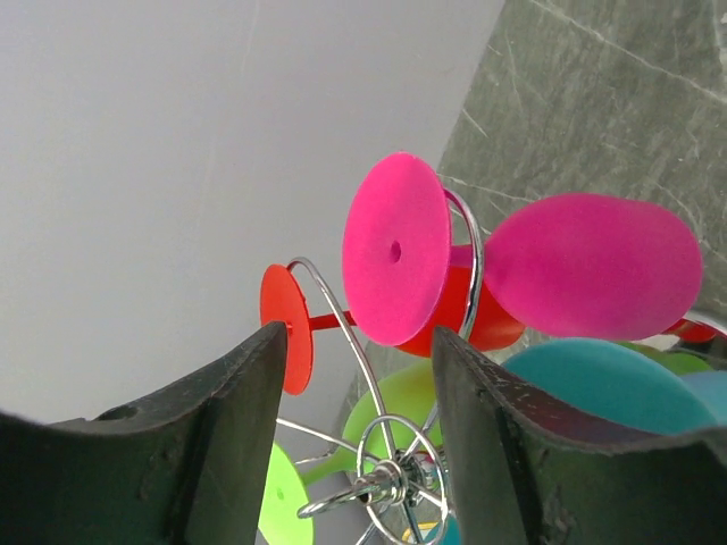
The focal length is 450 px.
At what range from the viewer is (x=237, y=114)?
18.19 inches

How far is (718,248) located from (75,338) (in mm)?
639

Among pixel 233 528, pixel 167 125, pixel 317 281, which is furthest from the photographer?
pixel 167 125

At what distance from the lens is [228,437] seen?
0.292 feet

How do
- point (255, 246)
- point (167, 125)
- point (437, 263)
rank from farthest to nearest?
1. point (255, 246)
2. point (167, 125)
3. point (437, 263)

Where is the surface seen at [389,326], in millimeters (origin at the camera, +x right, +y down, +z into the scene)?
(10, 20, 175)

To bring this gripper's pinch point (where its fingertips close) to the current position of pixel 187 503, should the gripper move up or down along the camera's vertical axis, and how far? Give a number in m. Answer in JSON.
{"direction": "down", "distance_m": 0.017}

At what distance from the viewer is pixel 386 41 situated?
0.500 meters

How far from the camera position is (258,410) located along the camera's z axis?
0.365 feet

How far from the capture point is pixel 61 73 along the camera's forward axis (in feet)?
1.229

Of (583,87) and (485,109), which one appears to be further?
(485,109)

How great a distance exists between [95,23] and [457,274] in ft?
1.192

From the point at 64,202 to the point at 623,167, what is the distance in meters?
0.541

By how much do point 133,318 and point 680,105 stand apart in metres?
0.601

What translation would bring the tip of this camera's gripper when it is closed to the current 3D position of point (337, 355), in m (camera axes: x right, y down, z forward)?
(-0.041, 0.113, 0.584)

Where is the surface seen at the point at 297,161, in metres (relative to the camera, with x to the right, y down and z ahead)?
(-0.077, -0.134, 0.523)

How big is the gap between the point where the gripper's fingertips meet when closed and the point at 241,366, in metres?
0.055

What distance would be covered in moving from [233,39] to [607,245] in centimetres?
38.8

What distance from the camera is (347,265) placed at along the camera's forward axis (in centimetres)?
20.6

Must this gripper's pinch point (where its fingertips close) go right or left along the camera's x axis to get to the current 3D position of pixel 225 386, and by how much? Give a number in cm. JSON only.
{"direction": "left", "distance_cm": 2.9}

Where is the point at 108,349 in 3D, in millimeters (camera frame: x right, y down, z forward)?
(-300, 87, 522)

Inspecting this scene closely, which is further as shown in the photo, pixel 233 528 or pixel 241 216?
pixel 241 216

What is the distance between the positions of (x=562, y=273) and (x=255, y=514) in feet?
0.542

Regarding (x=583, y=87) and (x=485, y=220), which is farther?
(x=485, y=220)

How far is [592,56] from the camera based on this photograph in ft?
1.491

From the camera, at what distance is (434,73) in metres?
0.552

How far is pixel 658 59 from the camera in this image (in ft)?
1.328
